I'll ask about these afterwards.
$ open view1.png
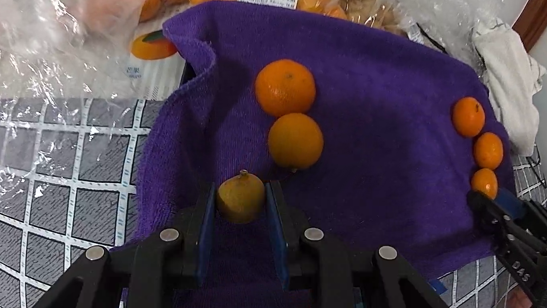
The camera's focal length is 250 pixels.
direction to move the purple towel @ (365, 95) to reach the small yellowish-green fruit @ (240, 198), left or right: left
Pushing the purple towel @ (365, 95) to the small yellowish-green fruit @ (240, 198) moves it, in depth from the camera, closer
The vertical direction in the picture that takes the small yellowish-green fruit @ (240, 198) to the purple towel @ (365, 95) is up.
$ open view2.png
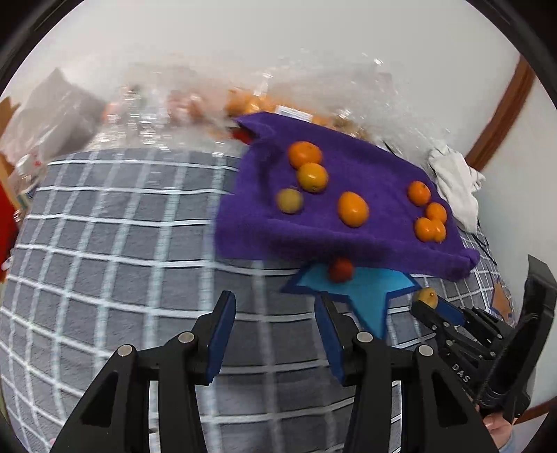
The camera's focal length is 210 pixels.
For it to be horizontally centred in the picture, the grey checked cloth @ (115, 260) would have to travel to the right.
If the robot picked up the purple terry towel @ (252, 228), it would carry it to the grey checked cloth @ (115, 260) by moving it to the left in the frame.
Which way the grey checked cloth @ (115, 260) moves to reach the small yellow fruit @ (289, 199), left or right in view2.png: right.
